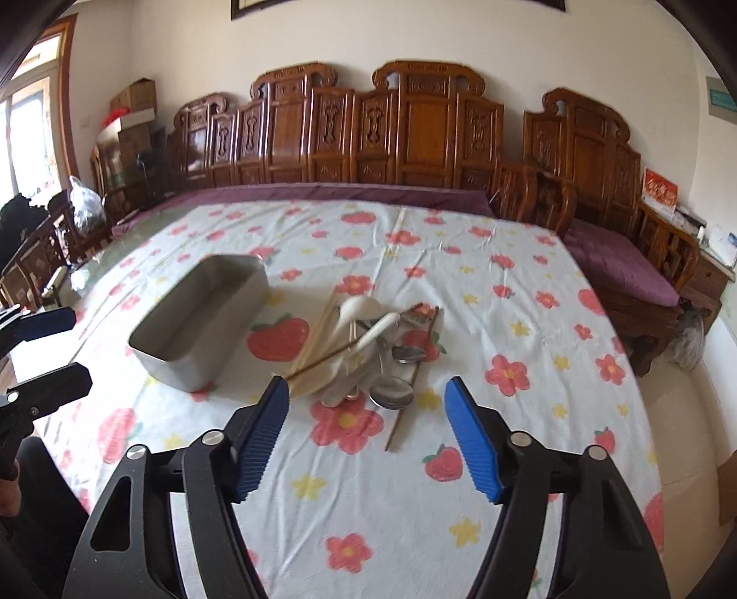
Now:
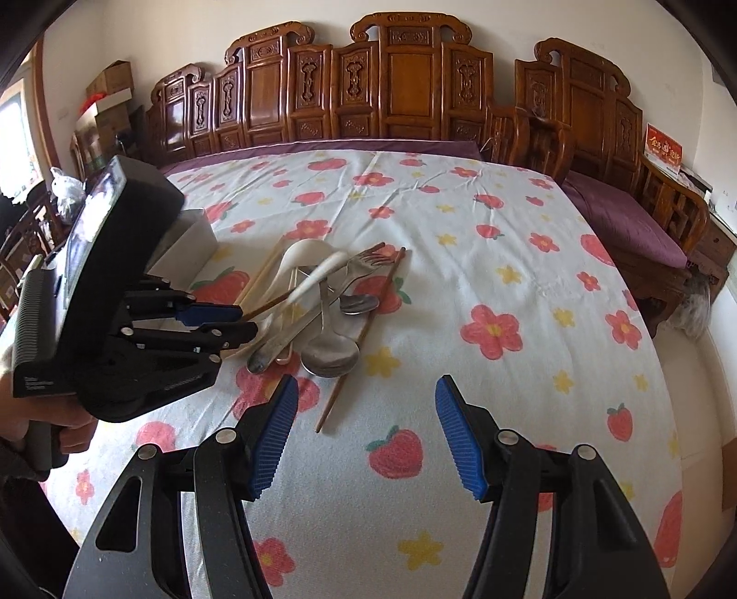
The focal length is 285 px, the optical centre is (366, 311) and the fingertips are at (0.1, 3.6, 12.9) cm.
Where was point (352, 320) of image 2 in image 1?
[404, 366]
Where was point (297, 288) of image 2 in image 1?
[360, 340]
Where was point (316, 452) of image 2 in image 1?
[385, 465]
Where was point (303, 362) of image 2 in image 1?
[372, 399]
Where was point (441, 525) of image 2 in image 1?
[479, 513]
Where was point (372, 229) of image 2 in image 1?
[410, 287]
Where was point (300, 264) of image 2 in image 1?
[357, 318]
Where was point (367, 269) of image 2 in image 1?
[412, 324]
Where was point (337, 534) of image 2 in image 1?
[405, 524]
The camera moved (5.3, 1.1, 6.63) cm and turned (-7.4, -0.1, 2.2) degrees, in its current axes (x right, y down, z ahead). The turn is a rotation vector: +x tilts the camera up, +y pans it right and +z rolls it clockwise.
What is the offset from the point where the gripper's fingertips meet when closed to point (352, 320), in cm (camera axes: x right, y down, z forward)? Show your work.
In image 1: (404, 366)
Lens distortion: small
Corrected for the turn = (404, 366) rotated by (7.4, 0.1, -2.2) degrees = (405, 327)
Disparity in x = 405 - 352 = 53 px
Pixels from centre = 405 - 366 = 39 px
Depth = (focal length * move right - pixels from centre * move ahead) / disparity = (285 * 5.3 - 39 * 6.63) / 53 = (1510.5 - 258.57) / 53 = 1251.93 / 53 = 23.6 cm
Right of the camera = (x - centre x) * depth / focal length = (352 - 366) * 23.6 / 285 = -1.2 cm
Down from the camera = (y - centre y) * depth / focal length = (320 - 311) * 23.6 / 285 = 0.7 cm
Offset = (right, down, depth) - fingertips = (-1.2, 0.7, 23.6) - (0.1, 3.6, 12.9) = (-1.3, -2.9, 10.7) cm
Is that point where the fingertips would close? no
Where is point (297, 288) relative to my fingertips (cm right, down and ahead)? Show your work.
In image 1: (360, 340)
Lens distortion: small
Corrected for the turn = (360, 340) rotated by (7.4, 0.1, -2.2) degrees = (361, 303)
Disparity in x = 361 - 297 = 64 px
Pixels from centre = 361 - 366 = -5 px
Depth = (focal length * move right - pixels from centre * move ahead) / disparity = (285 * 5.3 - (-5) * 6.63) / 64 = (1510.5 - (-33.15)) / 64 = 1543.65 / 64 = 24.1 cm
Right of the camera: about -6.1 cm
Down from the camera: about -1.9 cm
Offset = (right, down, depth) - fingertips = (-6.1, -1.9, 24.1) - (0.1, 3.6, 12.9) = (-6.2, -5.5, 11.2) cm
Is that point where the fingertips would close? no
